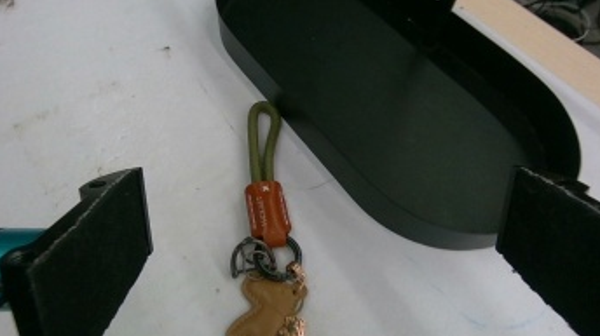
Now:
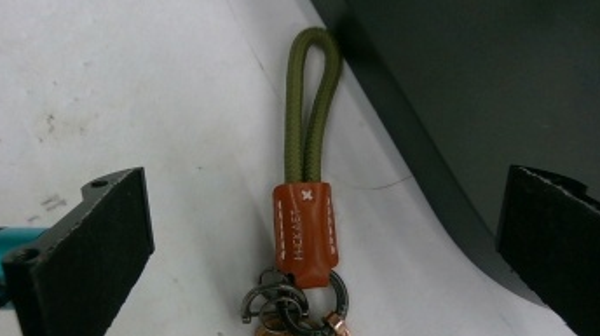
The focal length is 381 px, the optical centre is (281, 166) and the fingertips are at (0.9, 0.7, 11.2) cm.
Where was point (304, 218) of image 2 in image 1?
[265, 202]
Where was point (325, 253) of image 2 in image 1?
[282, 223]
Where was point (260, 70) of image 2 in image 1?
[231, 129]
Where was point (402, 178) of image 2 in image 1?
[327, 180]
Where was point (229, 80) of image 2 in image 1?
[212, 136]
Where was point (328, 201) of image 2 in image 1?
[280, 193]
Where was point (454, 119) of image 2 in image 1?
[356, 143]
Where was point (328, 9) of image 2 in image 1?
[269, 92]
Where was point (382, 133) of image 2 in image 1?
[312, 156]
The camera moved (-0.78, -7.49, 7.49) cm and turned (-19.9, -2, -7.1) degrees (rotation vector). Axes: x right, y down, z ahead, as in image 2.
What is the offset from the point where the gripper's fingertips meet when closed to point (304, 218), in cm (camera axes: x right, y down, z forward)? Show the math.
Match in image 1: (265, 202)
Lens distortion: small
Corrected for the turn = (265, 202) rotated by (19.9, 2, 7.1) degrees = (282, 66)
Disparity in y = 66 - 218 = -152 px
Pixels from centre = 66 - 166 = -100 px
Depth = (focal length · move down - pixels from centre · move ahead) / disparity = (381 · (-7.49) - (-100) · 7.49) / (-152) = (-2853.69 - (-749)) / (-152) = -2104.69 / (-152) = 13.8 cm
Right of the camera = (x - centre x) · depth / focal length = (304 - 281) · 13.8 / 381 = 0.8 cm
Down from the camera = (y - centre y) · depth / focal length = (218 - 166) · 13.8 / 381 = 1.9 cm
From the fingertips = (right, down, depth) - fingertips = (0.8, 1.9, 13.8) - (0.9, 0.7, 11.2) = (-0.1, 1.2, 2.6) cm
Would closing now pinch that exact spot? no
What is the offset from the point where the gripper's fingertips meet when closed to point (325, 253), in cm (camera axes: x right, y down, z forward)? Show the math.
Match in image 1: (282, 223)
Lens distortion: small
Corrected for the turn = (282, 223) rotated by (19.9, 2, 7.1) degrees = (297, 90)
Disparity in y = 90 - 253 = -163 px
Pixels from centre = 90 - 166 = -76 px
Depth = (focal length · move down - pixels from centre · move ahead) / disparity = (381 · (-7.49) - (-76) · 7.49) / (-163) = (-2853.69 - (-569.24)) / (-163) = -2284.45 / (-163) = 14.0 cm
Right of the camera = (x - centre x) · depth / focal length = (325 - 281) · 14.0 / 381 = 1.6 cm
Down from the camera = (y - centre y) · depth / focal length = (253 - 166) · 14.0 / 381 = 3.2 cm
From the fingertips = (right, down, depth) - fingertips = (1.6, 3.2, 14.0) - (0.9, 0.7, 11.2) = (0.7, 2.5, 2.8) cm
Would closing now pinch that exact spot? no
